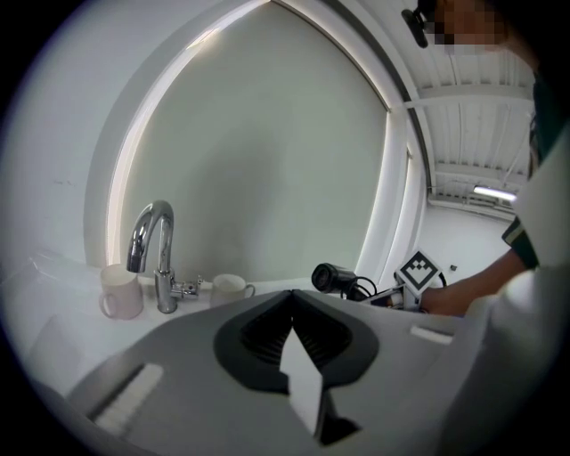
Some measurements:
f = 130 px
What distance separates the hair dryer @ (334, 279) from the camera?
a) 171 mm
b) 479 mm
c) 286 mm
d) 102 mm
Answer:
c) 286 mm
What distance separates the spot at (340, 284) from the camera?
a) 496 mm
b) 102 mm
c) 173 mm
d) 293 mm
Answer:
d) 293 mm
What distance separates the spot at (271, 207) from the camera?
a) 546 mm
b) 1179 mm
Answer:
a) 546 mm
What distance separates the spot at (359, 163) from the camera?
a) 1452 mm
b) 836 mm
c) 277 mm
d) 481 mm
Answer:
b) 836 mm
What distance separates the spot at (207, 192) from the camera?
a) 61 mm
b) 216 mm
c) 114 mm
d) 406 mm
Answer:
d) 406 mm
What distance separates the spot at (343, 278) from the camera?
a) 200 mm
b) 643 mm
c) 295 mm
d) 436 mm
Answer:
c) 295 mm
